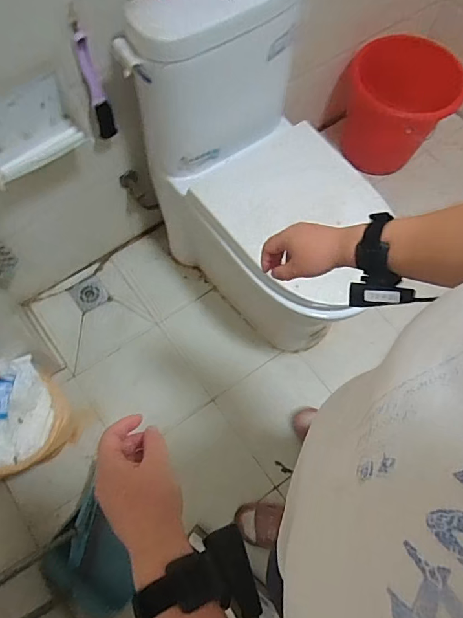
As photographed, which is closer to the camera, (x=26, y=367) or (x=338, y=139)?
(x=26, y=367)

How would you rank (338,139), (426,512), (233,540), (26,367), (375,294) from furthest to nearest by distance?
(338,139) → (26,367) → (375,294) → (233,540) → (426,512)

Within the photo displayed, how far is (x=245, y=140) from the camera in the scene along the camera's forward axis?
3.711ft

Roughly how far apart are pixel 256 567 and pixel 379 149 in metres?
1.677

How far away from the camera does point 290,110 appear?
1595 millimetres

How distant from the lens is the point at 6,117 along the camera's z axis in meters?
0.846

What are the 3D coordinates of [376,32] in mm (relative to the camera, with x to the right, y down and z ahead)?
(483, -924, 1543)

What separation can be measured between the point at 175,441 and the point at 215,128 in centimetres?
81.6

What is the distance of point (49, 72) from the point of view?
2.734ft

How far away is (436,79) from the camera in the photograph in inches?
64.51

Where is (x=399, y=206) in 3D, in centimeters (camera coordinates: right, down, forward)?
(65.1, -39.3, 174.8)

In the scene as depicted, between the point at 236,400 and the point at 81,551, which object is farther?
the point at 236,400

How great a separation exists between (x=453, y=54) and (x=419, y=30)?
0.145m

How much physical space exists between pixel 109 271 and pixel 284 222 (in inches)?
26.56

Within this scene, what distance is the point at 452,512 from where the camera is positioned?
0.582 feet

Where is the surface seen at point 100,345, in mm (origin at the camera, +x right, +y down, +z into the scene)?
(-408, 115, 1317)

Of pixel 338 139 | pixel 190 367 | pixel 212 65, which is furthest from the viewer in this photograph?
pixel 338 139

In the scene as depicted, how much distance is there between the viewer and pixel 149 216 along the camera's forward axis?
55.02 inches

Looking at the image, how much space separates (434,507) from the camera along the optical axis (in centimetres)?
18.3

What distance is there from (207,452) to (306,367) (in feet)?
1.286

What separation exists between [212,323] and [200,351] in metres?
0.106

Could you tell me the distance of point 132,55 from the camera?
0.799 metres

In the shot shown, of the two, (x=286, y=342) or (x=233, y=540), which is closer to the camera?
(x=233, y=540)
